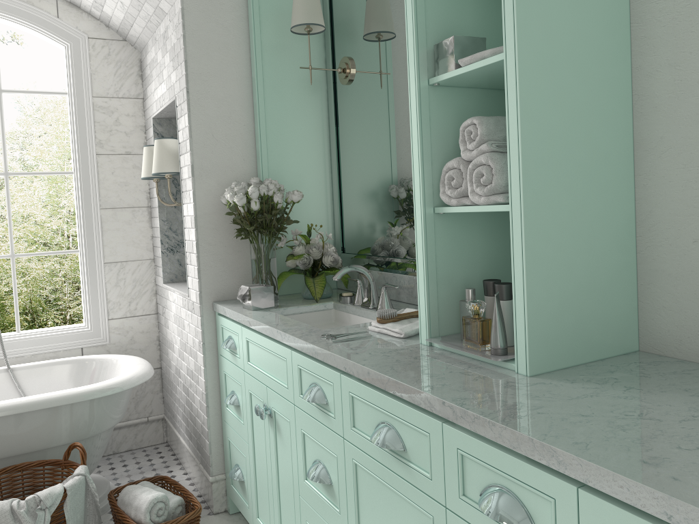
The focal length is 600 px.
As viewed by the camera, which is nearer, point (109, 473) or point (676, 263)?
point (676, 263)

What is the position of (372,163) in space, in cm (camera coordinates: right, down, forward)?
(12, -37, 307)

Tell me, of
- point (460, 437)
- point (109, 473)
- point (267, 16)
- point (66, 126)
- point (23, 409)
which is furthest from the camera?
point (66, 126)

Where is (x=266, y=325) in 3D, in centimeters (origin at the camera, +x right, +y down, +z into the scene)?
(-34, 36, 249)

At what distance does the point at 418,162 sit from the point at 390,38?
1124 millimetres

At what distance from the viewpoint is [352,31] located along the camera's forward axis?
10.4ft

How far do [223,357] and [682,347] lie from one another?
7.10ft

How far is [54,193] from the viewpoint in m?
8.51

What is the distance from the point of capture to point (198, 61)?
10.3 ft

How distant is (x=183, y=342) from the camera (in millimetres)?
3572

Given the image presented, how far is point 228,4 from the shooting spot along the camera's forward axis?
3.22 m

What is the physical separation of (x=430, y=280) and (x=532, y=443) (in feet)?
2.74

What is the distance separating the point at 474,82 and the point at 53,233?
315 inches

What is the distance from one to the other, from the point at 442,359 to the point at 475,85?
904mm

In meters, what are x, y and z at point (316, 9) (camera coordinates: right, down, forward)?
(-0.17, -1.15, 3.07)

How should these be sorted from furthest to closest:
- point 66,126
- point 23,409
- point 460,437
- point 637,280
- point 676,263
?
point 66,126, point 23,409, point 637,280, point 676,263, point 460,437

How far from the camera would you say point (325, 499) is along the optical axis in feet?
6.89

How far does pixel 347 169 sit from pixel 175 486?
1863 millimetres

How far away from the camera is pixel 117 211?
4.11 m

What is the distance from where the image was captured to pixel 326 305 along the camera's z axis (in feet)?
9.91

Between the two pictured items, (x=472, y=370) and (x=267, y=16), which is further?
(x=267, y=16)

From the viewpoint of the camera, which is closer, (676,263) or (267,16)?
(676,263)

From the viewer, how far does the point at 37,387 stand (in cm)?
363
